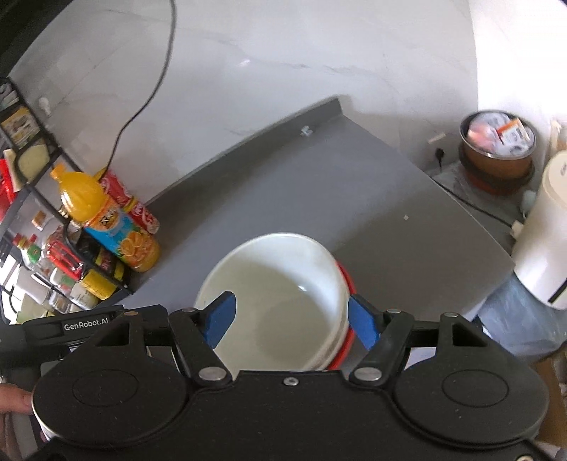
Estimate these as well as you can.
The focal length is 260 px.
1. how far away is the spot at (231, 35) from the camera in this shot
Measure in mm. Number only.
397
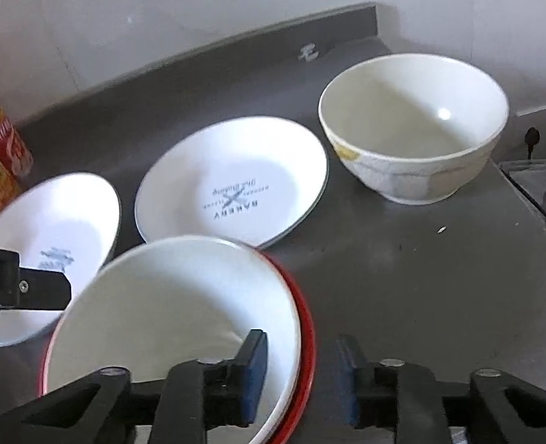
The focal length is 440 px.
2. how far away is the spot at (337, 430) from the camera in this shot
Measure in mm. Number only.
250
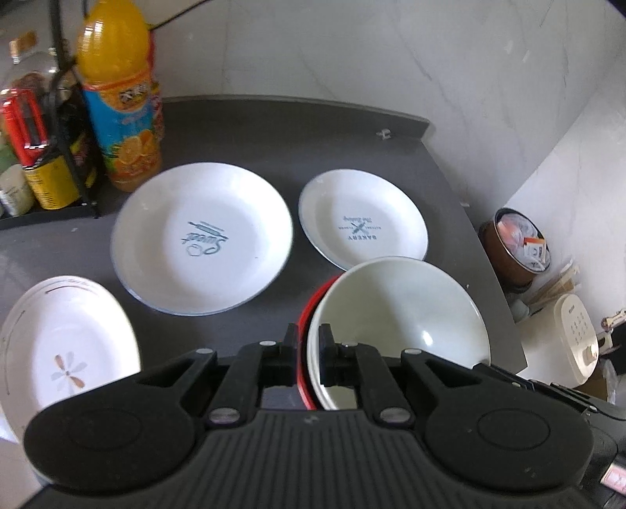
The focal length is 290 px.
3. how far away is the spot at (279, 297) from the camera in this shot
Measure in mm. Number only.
314
